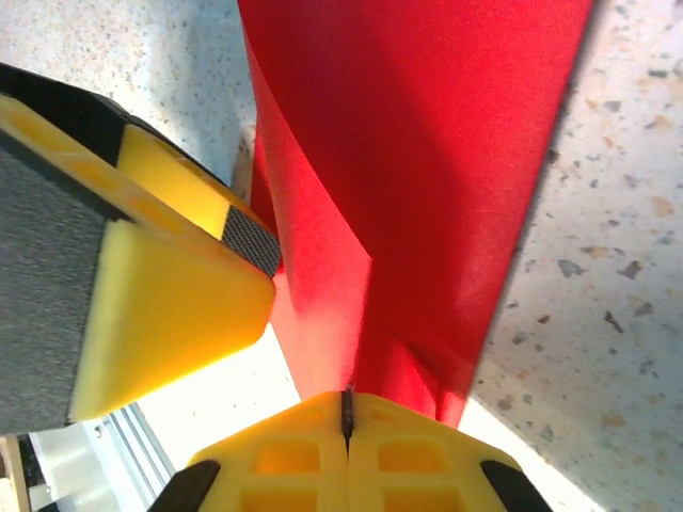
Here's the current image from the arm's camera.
Weighing the spot at (24, 465) against the spot at (229, 317) for camera distance, the nearer is the spot at (229, 317).
Weighing the spot at (665, 398) against the spot at (302, 282) for camera distance, the nearer is the spot at (665, 398).
Weighing the spot at (163, 240) against the spot at (487, 270) for camera distance, the nearer is the spot at (163, 240).
Relative to the camera, the spot at (28, 112) sits at a depth of 7.4cm.
